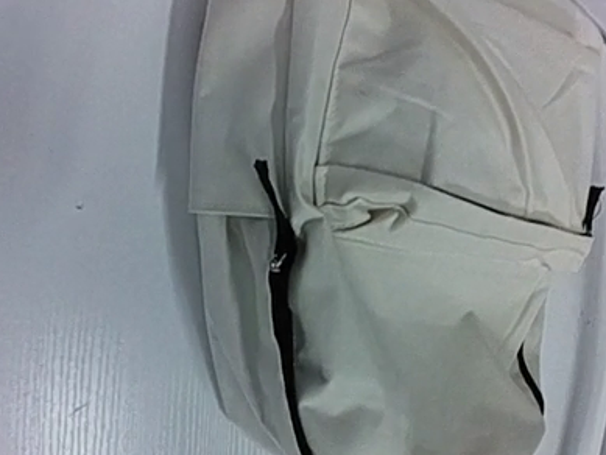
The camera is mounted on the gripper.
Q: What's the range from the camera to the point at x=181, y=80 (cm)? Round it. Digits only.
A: 32
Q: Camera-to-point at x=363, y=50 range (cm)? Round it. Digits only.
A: 26
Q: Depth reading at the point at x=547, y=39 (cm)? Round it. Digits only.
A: 31
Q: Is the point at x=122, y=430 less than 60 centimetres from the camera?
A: yes
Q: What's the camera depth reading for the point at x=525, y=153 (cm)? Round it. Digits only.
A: 28
